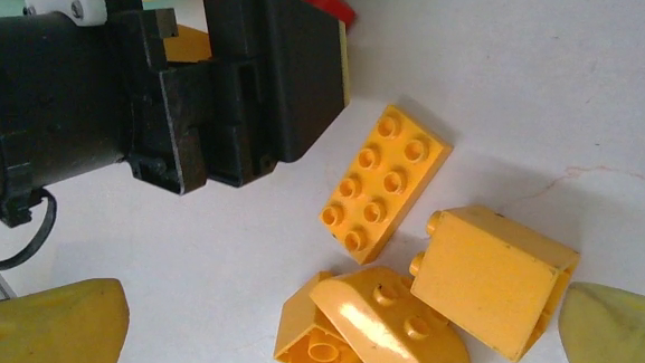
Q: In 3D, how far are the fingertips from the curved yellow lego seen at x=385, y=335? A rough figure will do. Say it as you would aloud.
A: three inches
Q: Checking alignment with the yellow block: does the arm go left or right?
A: right
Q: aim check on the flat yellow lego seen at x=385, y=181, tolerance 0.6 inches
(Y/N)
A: N
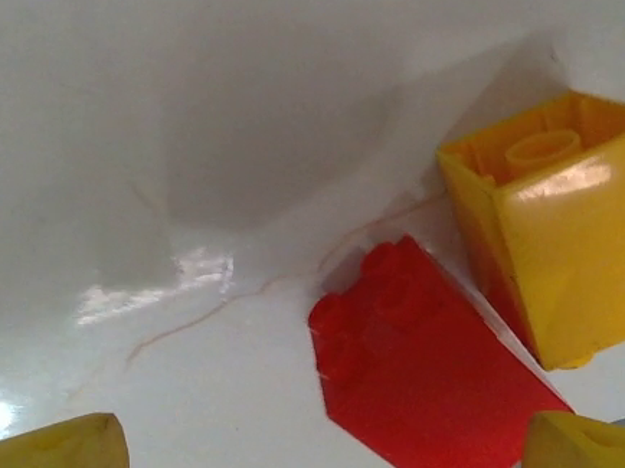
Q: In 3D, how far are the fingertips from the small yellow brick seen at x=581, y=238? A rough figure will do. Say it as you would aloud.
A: two inches
